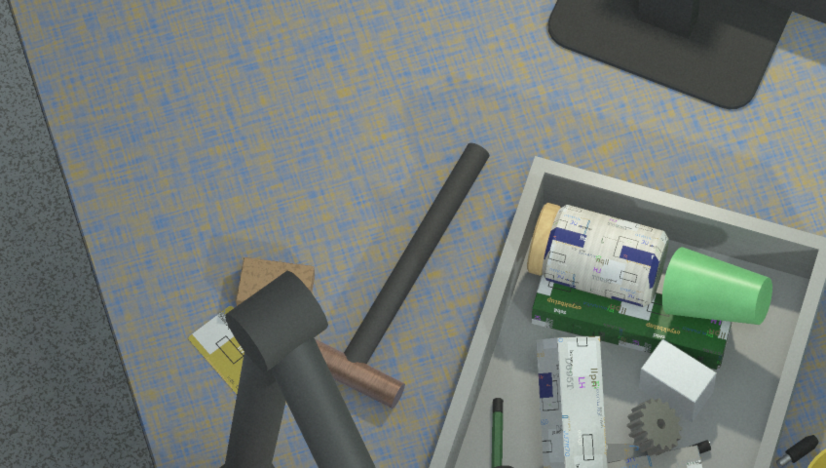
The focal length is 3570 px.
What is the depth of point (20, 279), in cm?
442.0
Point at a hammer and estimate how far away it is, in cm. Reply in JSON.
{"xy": [400, 286], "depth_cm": 344.0}
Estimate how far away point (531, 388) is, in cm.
341.7
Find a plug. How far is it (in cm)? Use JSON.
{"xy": [798, 450], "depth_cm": 337.4}
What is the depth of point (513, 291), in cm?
345.9
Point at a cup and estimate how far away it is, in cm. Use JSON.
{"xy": [714, 290], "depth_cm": 334.3}
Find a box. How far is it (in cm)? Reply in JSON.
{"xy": [629, 323], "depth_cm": 340.2}
